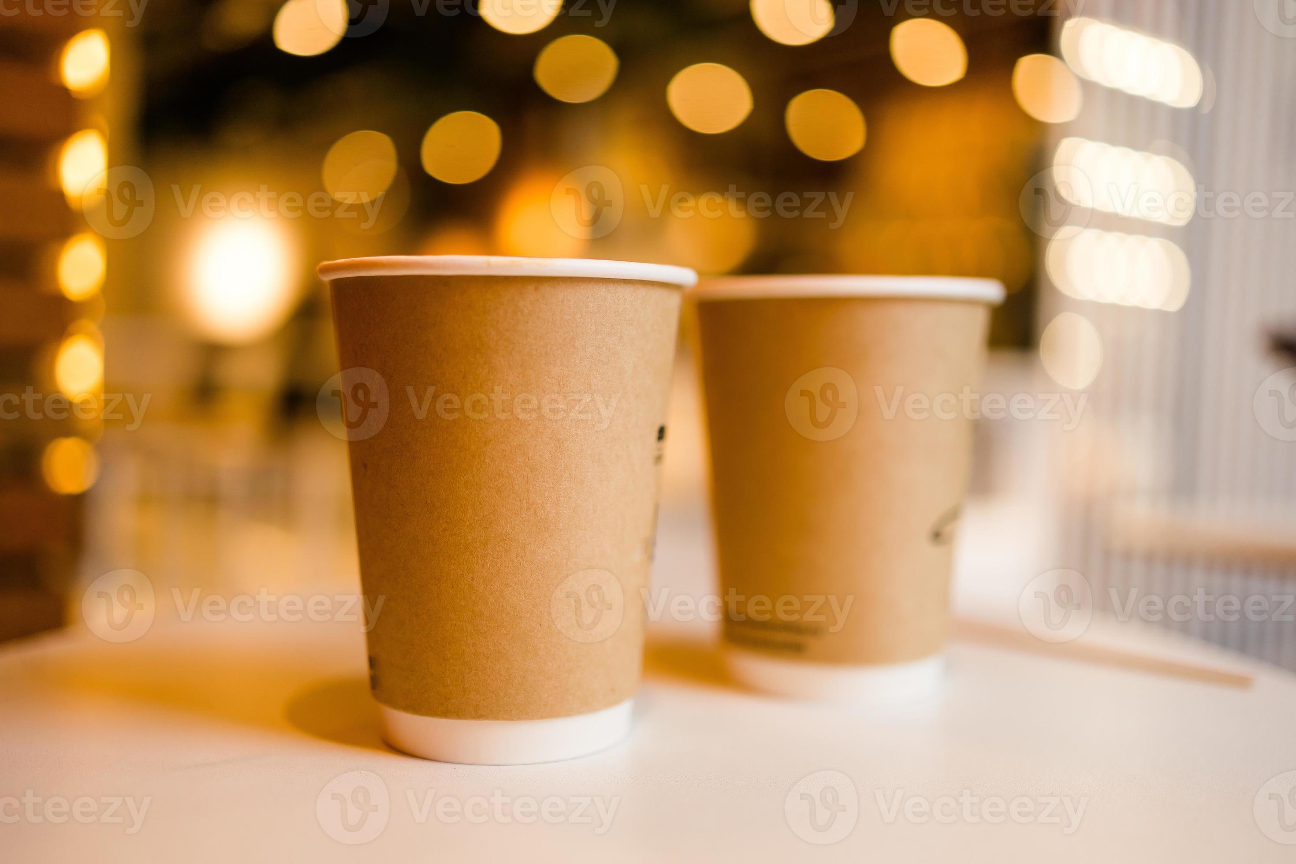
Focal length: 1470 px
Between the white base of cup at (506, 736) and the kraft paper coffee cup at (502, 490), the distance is 57 mm.
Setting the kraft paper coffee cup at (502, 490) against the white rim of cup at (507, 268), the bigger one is the kraft paper coffee cup.
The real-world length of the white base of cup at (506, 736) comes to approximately 56 mm.
